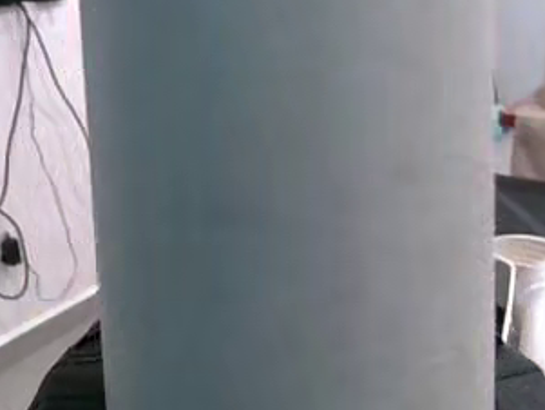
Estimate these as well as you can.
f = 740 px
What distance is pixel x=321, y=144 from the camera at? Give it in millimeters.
approximately 57 millimeters
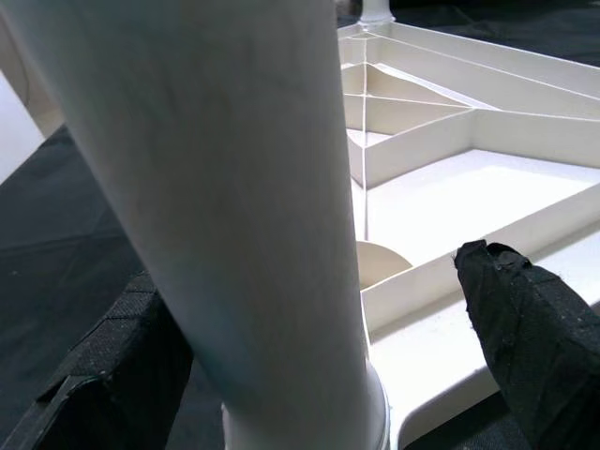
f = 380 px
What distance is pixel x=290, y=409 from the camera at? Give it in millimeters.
approximately 79 millimeters
